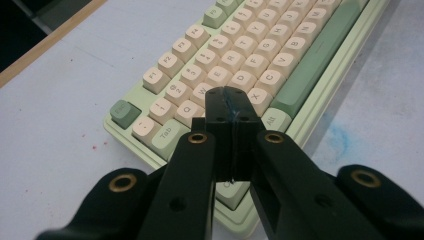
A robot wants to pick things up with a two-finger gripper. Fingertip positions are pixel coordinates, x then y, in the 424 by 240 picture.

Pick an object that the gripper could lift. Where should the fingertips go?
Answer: [[104, 136], [145, 94]]

